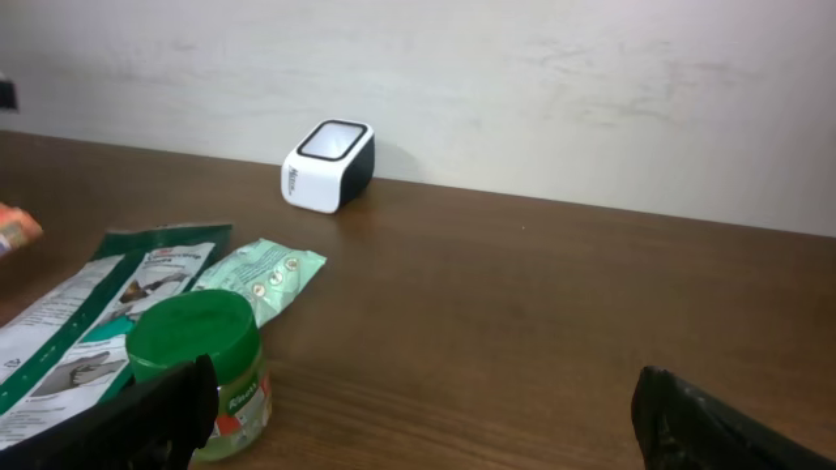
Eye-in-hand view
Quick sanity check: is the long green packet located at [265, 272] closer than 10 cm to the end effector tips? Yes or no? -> No.
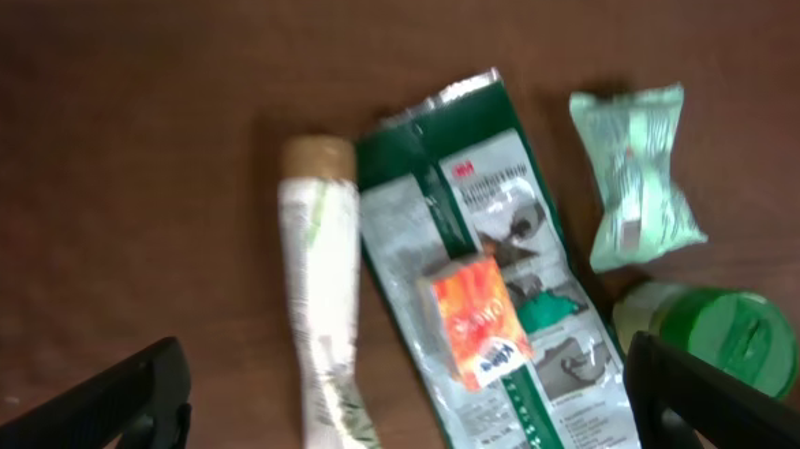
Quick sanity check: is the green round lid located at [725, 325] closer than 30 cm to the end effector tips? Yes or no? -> Yes.
